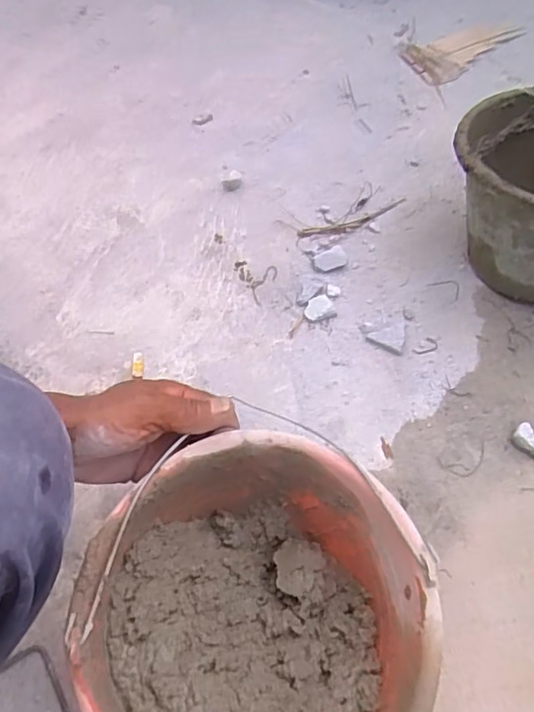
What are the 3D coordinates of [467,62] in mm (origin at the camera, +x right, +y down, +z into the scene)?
(335, -492, 952)

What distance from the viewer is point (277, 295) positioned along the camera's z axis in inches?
27.51

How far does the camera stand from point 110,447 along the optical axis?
402 mm

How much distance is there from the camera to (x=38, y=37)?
964 millimetres

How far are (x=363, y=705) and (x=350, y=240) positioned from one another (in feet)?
1.75

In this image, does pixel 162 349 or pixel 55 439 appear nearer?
pixel 55 439

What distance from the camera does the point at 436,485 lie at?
58.8 centimetres

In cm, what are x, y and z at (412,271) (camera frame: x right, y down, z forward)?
(18.7, -10.9, 73.3)

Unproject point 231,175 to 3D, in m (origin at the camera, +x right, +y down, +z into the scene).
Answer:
(-0.049, -0.250, 0.792)

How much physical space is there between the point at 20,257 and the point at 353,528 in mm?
530

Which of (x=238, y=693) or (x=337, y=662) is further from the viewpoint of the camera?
(x=337, y=662)

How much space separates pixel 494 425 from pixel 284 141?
1.689 ft

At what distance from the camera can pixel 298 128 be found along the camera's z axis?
882 millimetres

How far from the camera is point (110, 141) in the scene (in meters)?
0.84

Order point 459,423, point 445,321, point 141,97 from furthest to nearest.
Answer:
point 141,97 > point 445,321 > point 459,423

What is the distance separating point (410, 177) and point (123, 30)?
0.58m

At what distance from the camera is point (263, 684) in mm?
379

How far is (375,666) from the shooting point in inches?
15.91

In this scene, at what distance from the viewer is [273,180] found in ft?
2.66

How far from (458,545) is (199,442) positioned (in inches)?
11.62

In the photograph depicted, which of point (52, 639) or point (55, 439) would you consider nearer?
point (55, 439)

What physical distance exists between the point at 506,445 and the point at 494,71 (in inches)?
26.91

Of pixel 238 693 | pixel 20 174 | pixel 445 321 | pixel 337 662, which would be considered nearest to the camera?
pixel 238 693
